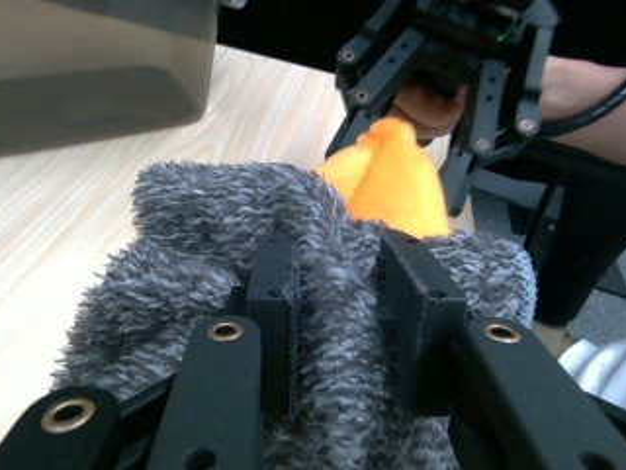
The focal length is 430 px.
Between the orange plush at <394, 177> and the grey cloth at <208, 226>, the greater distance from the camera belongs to the orange plush.
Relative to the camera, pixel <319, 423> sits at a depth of 8.1 cm.
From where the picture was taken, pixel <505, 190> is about 153.5 cm away.
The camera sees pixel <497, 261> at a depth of 10.4 cm.
